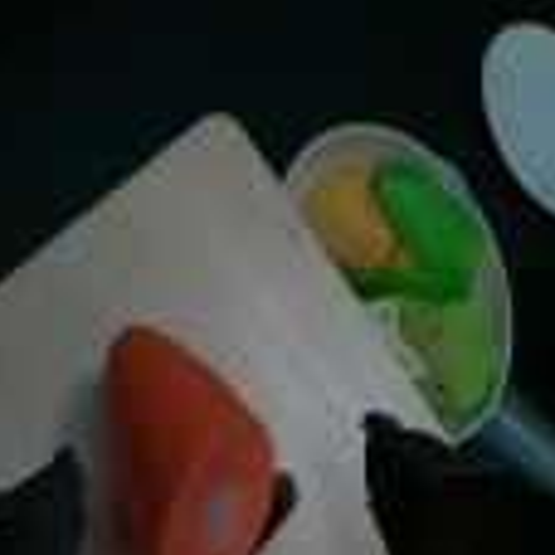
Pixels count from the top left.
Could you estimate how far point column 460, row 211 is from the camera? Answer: 33.6 cm.
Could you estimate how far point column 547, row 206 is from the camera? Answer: 40.7 cm.
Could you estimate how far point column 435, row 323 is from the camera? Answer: 30.5 cm.
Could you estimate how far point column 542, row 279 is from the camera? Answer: 39.5 cm.
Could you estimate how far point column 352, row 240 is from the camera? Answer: 31.8 cm.
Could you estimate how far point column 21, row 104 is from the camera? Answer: 32.0 cm.
